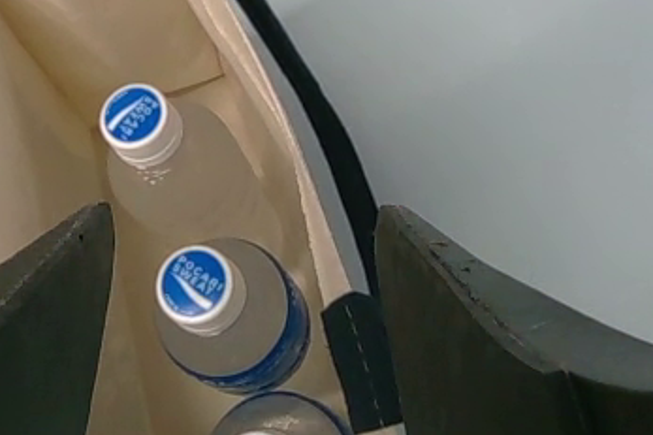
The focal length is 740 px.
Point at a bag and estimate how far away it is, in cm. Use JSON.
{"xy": [4, 21], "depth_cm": 37.8}
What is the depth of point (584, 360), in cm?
7.2
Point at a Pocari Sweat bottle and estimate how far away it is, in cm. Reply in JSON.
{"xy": [234, 326], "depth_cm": 28.6}
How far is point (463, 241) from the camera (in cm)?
46.3
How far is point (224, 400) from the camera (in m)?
0.449
